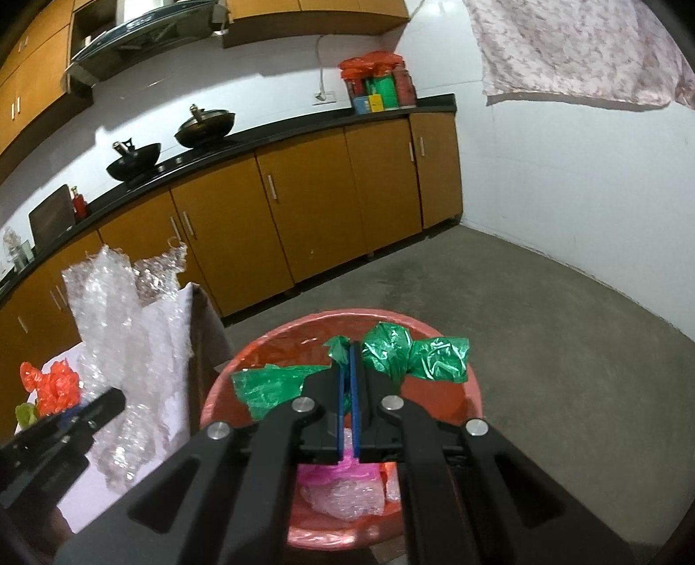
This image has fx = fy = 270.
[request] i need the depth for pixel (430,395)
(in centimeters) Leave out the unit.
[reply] 29.3
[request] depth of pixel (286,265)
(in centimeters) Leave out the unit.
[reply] 124.6
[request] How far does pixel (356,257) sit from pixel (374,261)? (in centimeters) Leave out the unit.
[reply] 10.1
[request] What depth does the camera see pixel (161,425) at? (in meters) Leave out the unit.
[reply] 0.124
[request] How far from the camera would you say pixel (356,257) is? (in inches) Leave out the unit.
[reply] 57.6
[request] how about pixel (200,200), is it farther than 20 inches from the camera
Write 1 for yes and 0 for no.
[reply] 1
